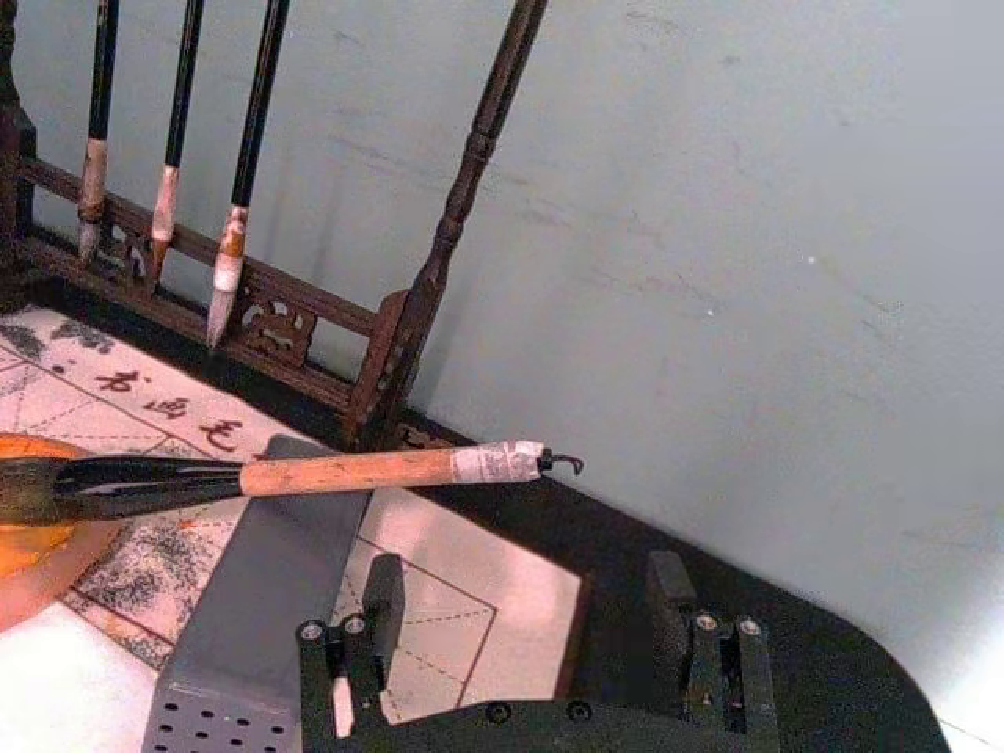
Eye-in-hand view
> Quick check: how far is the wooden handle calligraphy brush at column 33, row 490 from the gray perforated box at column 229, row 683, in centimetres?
12.4
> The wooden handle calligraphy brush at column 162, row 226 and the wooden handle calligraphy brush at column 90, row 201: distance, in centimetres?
4.0
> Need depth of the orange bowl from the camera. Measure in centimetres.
23.2
